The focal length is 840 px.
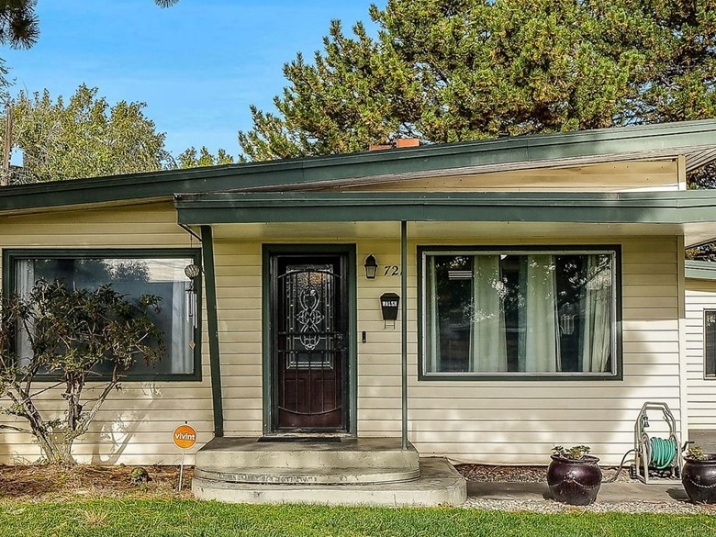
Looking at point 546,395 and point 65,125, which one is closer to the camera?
point 546,395

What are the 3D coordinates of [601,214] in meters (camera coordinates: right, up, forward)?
(2.04, 0.45, 7.33)

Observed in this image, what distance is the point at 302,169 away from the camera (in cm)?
820

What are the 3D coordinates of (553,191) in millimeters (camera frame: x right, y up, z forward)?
(1852, 726, 8303)

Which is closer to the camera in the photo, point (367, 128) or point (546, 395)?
point (546, 395)

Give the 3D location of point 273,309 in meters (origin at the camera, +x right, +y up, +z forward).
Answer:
(-0.86, -0.42, 8.43)

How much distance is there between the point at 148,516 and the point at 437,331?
3692mm

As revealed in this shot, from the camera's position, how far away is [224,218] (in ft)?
23.6

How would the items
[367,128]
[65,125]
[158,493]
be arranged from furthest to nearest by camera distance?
[65,125] → [367,128] → [158,493]

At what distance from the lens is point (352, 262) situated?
852cm

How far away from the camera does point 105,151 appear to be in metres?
32.3

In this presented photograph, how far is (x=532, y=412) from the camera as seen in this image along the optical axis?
8.57 metres

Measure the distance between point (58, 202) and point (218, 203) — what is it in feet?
6.19

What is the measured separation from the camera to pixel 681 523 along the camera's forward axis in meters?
6.18

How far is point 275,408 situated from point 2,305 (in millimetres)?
2820

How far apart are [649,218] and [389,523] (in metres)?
3.43

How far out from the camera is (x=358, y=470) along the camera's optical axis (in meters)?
7.12

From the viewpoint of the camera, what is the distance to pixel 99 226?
8.36m

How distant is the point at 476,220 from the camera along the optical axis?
7.36m

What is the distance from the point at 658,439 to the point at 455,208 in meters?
3.03

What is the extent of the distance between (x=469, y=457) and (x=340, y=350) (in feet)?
5.53

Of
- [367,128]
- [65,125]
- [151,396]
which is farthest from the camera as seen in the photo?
[65,125]
